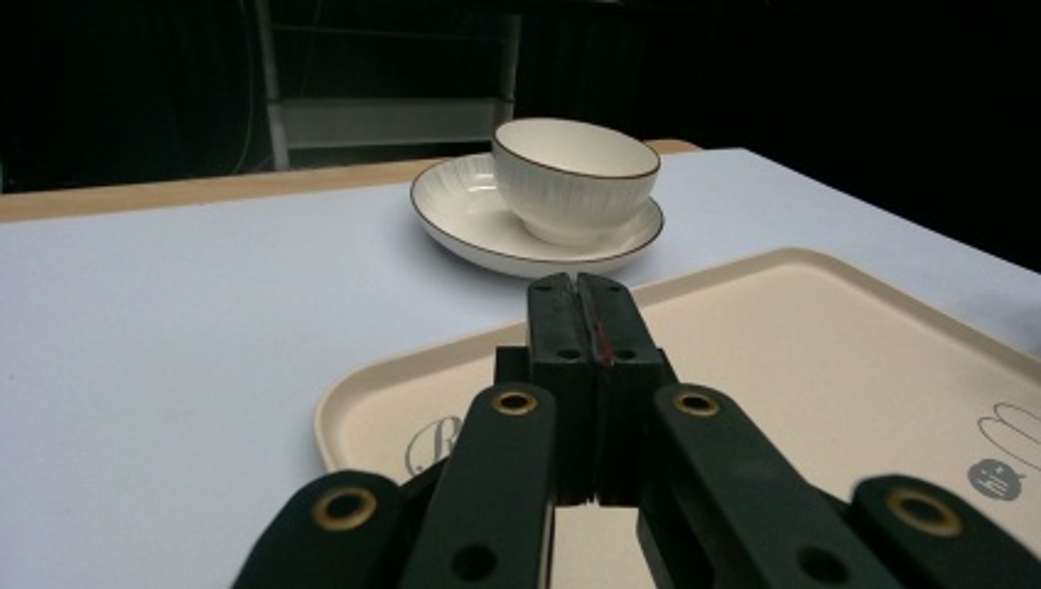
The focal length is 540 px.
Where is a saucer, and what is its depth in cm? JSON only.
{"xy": [472, 224], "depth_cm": 39.2}
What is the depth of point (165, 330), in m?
0.274
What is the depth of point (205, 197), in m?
0.439
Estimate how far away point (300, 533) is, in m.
0.054
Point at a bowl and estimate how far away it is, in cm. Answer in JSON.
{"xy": [551, 180], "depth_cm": 32.0}
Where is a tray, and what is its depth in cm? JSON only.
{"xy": [877, 386], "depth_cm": 29.5}
